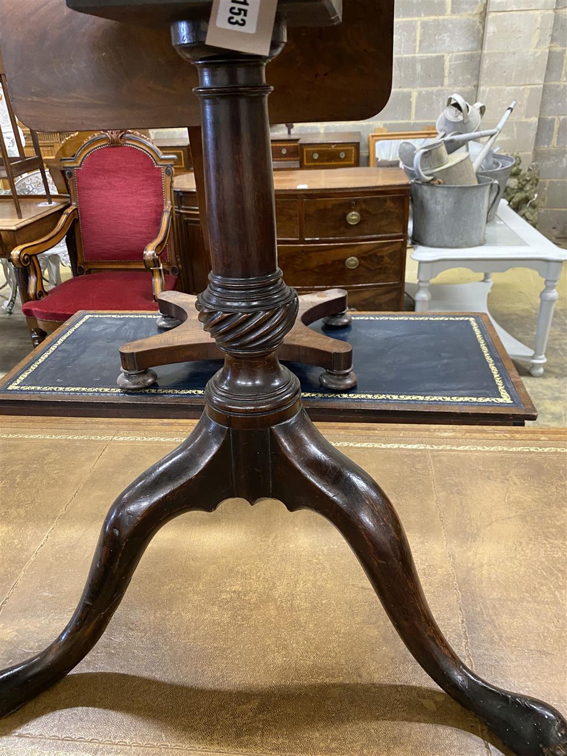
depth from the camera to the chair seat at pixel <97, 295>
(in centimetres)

Roughly 329.8 centimetres.

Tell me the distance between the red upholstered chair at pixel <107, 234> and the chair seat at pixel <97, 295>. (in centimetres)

Roughly 40.8 centimetres.

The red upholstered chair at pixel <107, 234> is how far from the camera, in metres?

Close to 3.587 metres.

